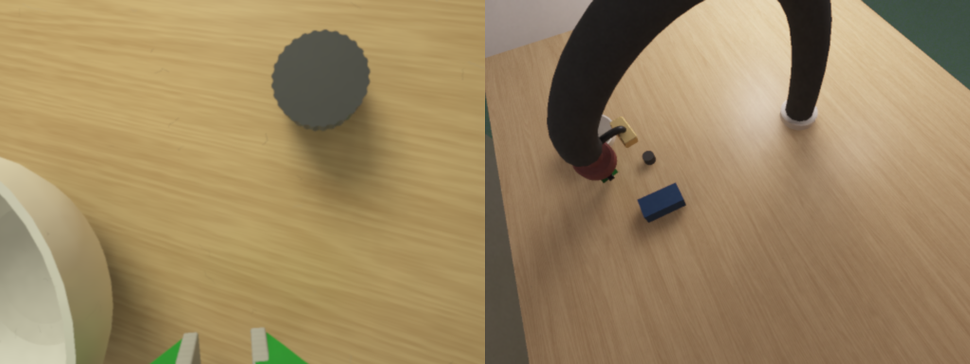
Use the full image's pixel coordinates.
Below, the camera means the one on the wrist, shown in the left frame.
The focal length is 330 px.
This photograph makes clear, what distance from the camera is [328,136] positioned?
0.112 meters

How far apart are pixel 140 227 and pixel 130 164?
1.00 inches

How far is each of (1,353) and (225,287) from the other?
0.104m

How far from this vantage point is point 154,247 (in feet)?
0.434

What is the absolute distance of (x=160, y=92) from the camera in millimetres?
126

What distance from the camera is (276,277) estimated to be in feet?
0.397

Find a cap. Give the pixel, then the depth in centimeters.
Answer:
[321,79], 9.2 centimeters

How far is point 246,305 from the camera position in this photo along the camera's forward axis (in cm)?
12.5

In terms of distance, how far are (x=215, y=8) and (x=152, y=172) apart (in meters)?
0.067

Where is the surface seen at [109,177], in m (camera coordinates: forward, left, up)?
(0.134, 0.055, 0.002)

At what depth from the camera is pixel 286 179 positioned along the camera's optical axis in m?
0.117

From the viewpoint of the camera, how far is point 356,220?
113 millimetres

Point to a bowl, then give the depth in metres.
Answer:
(14,282), 0.146 metres

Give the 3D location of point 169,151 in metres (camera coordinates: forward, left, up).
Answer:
(0.127, 0.028, 0.012)

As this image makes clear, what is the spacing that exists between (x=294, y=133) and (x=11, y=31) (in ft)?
0.431

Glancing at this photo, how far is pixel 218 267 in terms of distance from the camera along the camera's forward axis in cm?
12.6
